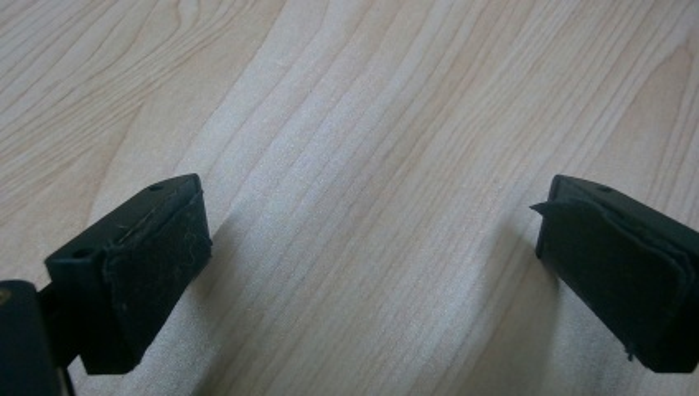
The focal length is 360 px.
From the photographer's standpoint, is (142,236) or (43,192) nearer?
(142,236)

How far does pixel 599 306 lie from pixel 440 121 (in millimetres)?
66

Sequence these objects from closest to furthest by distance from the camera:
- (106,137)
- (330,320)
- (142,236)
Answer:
(142,236) → (330,320) → (106,137)

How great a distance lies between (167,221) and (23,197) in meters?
0.066

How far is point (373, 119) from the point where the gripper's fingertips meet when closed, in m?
0.027

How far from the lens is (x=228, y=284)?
0.307 ft

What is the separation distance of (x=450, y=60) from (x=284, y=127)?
6.2 centimetres

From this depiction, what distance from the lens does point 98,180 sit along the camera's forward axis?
0.105 m

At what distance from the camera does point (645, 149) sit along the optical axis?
11.1 centimetres

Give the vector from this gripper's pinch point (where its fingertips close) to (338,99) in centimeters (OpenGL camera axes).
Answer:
(-1.3, 3.4, -0.5)

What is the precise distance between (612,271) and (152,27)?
15.5cm

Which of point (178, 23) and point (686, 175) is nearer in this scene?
point (686, 175)

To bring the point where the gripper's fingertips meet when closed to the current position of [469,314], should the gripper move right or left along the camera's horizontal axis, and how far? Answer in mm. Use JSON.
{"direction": "right", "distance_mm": 21}

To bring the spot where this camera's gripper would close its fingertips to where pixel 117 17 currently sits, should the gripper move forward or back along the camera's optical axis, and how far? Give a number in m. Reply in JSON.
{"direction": "forward", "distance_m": 0.019}

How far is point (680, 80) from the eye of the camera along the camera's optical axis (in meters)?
0.121

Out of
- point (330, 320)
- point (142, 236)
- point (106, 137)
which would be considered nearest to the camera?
point (142, 236)

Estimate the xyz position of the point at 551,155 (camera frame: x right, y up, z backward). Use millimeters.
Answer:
(62, 13, -109)

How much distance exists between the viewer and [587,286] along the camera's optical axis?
0.074 meters

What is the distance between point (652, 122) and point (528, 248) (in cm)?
6.4

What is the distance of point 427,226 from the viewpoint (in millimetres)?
100

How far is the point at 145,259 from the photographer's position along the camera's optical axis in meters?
0.064

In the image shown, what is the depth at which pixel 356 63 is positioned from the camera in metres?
0.122

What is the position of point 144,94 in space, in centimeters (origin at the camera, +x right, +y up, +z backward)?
(-6.8, 3.4, -11.7)

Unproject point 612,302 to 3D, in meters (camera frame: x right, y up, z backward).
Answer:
(0.050, -0.020, -0.068)

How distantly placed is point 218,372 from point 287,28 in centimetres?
11.2

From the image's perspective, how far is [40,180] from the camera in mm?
105

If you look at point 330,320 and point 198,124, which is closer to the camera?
point 330,320
